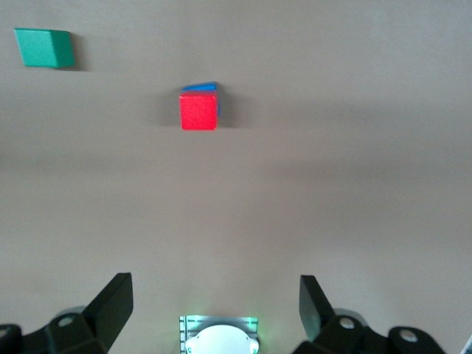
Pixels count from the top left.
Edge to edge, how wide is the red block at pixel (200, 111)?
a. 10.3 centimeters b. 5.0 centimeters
b
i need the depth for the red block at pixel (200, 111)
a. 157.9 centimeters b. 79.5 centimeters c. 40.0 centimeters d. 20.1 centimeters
c
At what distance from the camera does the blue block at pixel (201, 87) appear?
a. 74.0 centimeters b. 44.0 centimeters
b
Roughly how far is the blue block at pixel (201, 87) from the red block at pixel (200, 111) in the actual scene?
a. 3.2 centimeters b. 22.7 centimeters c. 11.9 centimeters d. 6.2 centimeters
d
